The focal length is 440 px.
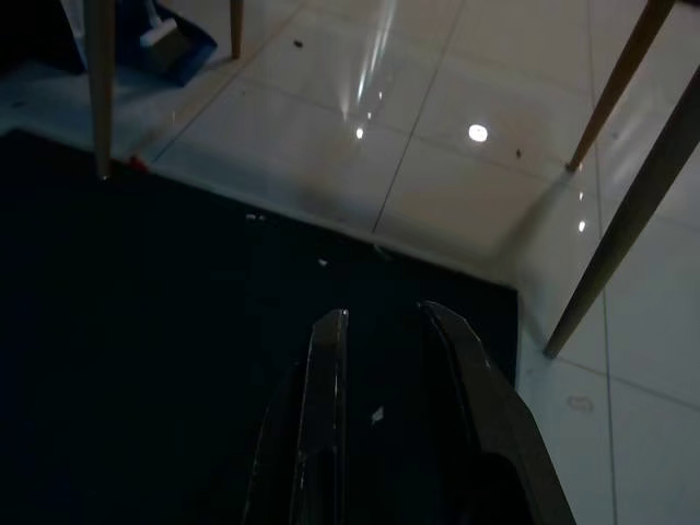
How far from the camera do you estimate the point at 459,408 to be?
73 mm

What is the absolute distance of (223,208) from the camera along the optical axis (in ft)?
3.426

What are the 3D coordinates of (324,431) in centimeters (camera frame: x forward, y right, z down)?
(6.9, -0.4, 2.7)

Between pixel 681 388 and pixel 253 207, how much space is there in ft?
3.262

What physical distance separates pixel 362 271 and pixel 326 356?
35.31 inches

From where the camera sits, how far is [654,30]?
90.0 centimetres

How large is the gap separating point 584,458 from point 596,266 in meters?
0.351

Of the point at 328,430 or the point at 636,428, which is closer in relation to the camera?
the point at 328,430

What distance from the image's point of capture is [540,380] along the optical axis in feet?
2.915

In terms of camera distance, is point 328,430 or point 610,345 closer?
point 328,430

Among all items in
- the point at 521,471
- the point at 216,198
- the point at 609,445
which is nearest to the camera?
the point at 521,471

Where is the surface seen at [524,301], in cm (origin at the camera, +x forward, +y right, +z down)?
(100.1, 39.0, 10.4)

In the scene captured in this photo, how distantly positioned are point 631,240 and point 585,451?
397 millimetres

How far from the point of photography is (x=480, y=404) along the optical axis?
0.073 meters

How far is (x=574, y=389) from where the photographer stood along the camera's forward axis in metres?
0.884

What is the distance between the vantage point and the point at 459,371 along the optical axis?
8.0cm

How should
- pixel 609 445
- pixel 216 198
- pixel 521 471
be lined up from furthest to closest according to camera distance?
pixel 216 198 → pixel 609 445 → pixel 521 471

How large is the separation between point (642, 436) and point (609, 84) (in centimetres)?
74.6

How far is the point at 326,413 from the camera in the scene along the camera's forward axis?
0.236 feet

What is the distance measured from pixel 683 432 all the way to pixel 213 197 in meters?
1.094

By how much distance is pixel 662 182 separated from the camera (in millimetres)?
644

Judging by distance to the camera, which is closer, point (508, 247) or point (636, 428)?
point (636, 428)

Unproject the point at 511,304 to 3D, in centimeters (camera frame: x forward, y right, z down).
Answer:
(98.6, 35.5, 10.9)
